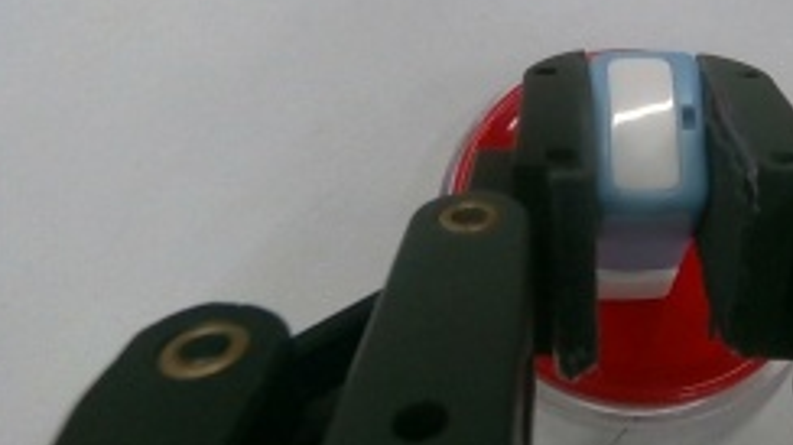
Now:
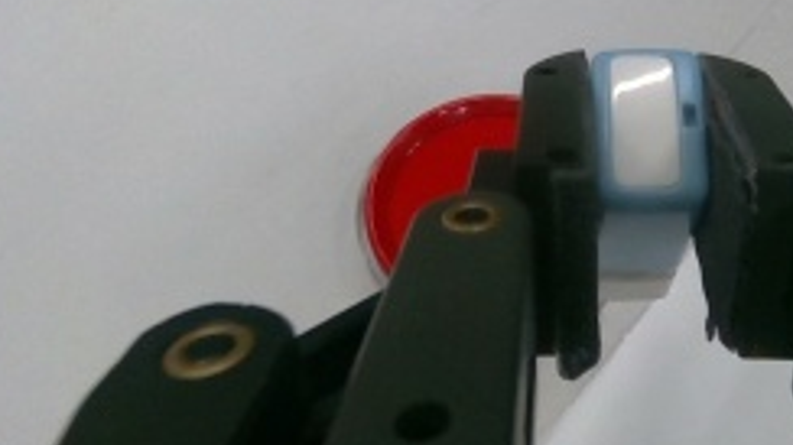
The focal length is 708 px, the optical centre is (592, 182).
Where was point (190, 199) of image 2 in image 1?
[209, 163]
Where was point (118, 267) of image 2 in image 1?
[106, 255]
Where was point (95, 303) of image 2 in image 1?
[72, 305]
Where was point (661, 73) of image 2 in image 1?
moved
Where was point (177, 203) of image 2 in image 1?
[191, 166]
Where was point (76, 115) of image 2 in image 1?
[64, 24]
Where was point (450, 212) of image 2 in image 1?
on the gripper
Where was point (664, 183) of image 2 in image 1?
moved
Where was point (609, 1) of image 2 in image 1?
out of view
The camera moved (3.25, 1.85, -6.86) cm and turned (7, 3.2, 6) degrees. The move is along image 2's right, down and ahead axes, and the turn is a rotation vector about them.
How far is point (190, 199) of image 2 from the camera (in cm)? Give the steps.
Same point in image 1: (209, 163)
Lens distortion: small
Corrected for the turn = (209, 163) rotated by (-7, -3.2, -6) degrees = (158, 294)
Disparity in y = 294 - 199 = 95 px
Pixels from centre = 294 - 182 = 112 px
Depth = (focal length * move down - pixels from centre * move ahead) / disparity = (708 * 1.85 - 112 * (-6.86)) / 95 = (1309.8 - (-768.32)) / 95 = 2078.12 / 95 = 21.9 cm
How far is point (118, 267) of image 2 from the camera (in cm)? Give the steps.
Same point in image 1: (106, 255)
Lens distortion: small
Corrected for the turn = (106, 255) rotated by (-7, -3.2, -6) degrees = (48, 405)
Disparity in y = 405 - 267 = 138 px
Pixels from centre = 405 - 182 = 223 px
Depth = (focal length * move down - pixels from centre * move ahead) / disparity = (708 * 1.85 - 223 * (-6.86)) / 138 = (1309.8 - (-1529.78)) / 138 = 2839.58 / 138 = 20.6 cm
